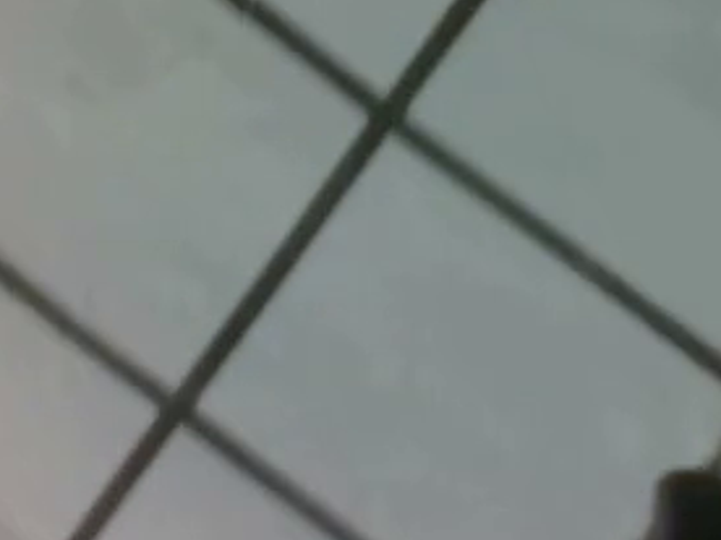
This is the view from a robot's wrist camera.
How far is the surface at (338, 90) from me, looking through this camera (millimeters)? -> roughly 178 mm
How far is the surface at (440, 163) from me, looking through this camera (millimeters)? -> roughly 178 mm
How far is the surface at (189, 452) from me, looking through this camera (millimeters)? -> roughly 196 mm
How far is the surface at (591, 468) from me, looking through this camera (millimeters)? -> roughly 184 mm
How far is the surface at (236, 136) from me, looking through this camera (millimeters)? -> roughly 183 mm
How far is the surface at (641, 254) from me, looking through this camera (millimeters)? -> roughly 175 mm
